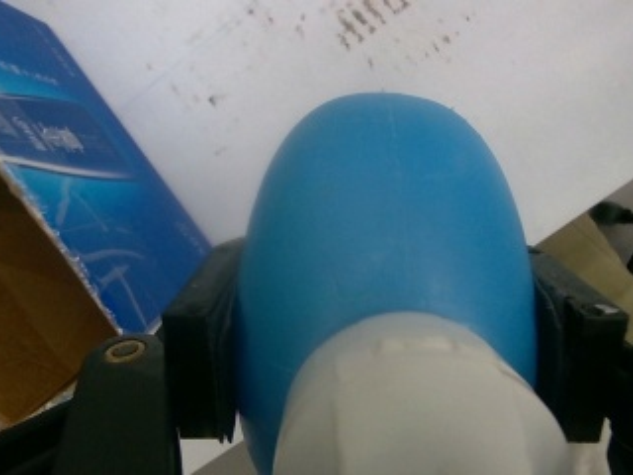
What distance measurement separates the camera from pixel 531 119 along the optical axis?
345 mm

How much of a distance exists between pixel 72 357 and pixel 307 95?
0.854 feet

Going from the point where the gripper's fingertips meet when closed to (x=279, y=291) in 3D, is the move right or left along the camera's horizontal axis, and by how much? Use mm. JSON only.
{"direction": "left", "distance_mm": 21}

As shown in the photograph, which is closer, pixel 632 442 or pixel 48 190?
pixel 632 442

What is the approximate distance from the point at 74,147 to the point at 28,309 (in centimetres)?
11.4

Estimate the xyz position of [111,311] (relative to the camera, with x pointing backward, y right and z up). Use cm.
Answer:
(-21.1, -10.0, -3.6)

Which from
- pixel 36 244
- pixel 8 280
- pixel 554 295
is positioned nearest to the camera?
pixel 554 295

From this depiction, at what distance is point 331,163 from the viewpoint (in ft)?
0.28

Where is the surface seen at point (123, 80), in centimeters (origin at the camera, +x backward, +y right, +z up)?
(-35.7, -15.9, 13.0)

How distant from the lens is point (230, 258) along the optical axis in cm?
10.2

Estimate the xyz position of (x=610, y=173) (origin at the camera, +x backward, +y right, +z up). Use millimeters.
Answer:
(-349, 246, 54)

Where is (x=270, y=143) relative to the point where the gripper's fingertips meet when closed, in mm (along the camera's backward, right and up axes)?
(-247, -53, 85)

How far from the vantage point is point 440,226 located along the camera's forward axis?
78 millimetres

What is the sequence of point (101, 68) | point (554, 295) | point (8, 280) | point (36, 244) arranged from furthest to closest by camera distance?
point (101, 68), point (36, 244), point (8, 280), point (554, 295)

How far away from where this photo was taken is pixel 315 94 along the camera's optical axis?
1.152ft

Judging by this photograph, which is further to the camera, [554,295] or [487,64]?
[487,64]

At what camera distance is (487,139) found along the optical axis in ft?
1.15

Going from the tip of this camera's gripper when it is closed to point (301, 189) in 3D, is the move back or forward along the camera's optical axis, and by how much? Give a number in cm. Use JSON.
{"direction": "back", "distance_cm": 2.8}

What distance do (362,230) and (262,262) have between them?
21mm

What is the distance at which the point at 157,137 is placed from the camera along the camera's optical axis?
1.190 feet

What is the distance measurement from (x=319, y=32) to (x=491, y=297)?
0.32 metres

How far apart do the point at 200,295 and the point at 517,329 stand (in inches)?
2.38

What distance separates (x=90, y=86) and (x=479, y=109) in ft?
1.04

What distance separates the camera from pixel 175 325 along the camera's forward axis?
0.244ft

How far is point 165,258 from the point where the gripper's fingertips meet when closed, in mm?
210

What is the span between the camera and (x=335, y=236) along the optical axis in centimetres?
7.7

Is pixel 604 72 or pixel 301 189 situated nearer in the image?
pixel 301 189
